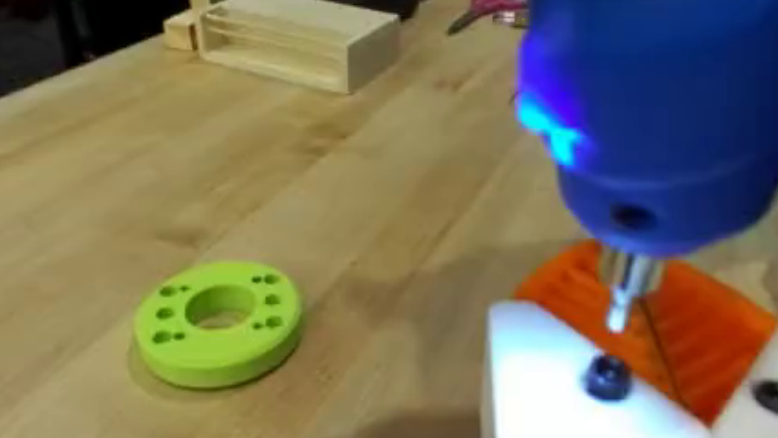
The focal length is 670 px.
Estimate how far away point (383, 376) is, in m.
0.366
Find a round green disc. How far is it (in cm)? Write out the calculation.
Position in the image: (216, 321)
Opposite edges: (134, 325), (299, 325)
Apparent span = 299 - 134 = 165 px
Physical span ≈ 8.7 cm
Distance from the camera = focal length × physical span / apparent span = 670 × 8.7 / 165 = 35.3 cm
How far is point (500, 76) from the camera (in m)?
0.735
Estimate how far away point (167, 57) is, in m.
0.719
